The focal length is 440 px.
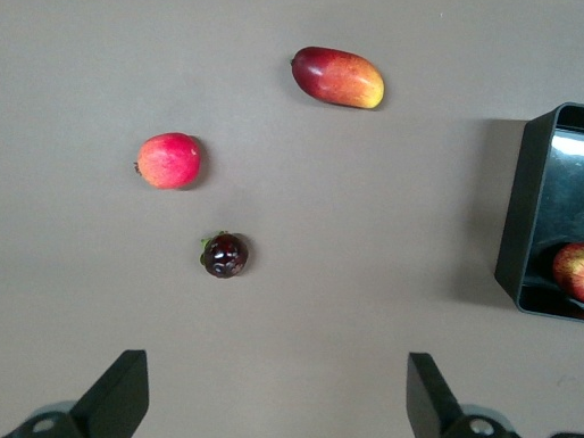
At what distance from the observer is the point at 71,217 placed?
2.146 ft

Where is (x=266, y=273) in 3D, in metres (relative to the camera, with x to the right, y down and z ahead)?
(-0.036, 0.078, 0.634)

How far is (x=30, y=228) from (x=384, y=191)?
52.3 centimetres

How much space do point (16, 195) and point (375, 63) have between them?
55.2 cm

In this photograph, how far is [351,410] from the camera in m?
0.648

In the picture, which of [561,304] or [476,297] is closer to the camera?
[561,304]

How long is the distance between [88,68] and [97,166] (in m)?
0.138

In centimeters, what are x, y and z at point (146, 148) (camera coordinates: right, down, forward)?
(-18.5, -9.0, 56.3)

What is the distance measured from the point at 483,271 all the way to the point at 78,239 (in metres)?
0.583

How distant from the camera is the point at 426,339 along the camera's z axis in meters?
0.621

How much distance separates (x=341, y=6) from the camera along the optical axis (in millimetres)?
573

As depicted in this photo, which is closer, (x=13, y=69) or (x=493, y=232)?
(x=493, y=232)

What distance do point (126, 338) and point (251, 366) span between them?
19.4 centimetres

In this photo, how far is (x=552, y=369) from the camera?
0.608 meters

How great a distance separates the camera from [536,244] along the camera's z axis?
58.6 centimetres

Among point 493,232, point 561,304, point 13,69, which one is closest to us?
point 561,304

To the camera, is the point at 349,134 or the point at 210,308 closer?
the point at 349,134

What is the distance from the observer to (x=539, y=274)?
1.940 feet

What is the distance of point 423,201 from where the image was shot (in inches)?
23.47

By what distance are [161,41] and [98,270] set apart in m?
0.343

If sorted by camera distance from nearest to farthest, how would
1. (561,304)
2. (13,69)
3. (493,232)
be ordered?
(561,304)
(493,232)
(13,69)

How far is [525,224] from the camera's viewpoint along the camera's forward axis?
511 millimetres

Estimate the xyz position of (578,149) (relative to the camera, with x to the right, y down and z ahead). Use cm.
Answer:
(37.9, -9.1, 56.4)
